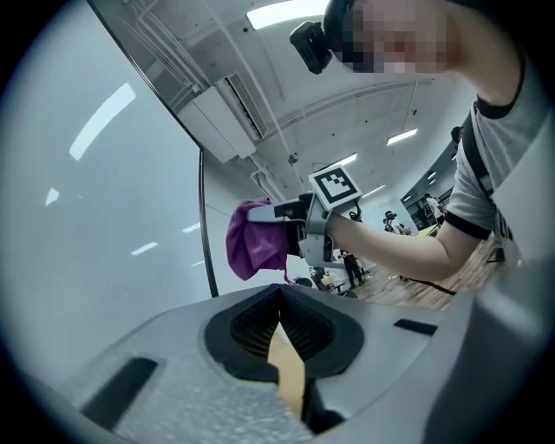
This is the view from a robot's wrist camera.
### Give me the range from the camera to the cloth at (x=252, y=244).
23 centimetres

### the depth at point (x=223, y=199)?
167 centimetres

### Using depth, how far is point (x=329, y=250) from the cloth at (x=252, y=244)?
13 centimetres

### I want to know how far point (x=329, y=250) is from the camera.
19 centimetres

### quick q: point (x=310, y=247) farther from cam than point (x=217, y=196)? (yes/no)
no

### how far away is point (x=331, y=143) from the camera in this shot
283 centimetres

